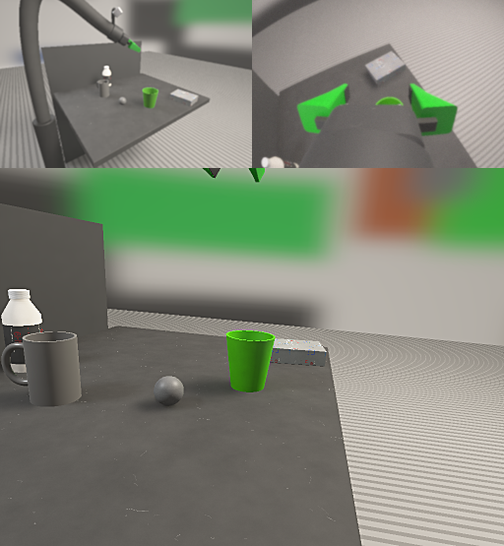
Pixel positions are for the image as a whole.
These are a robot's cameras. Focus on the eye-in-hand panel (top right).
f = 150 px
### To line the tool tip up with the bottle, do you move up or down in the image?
down

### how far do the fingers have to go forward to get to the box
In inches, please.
15.7 in

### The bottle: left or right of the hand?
left

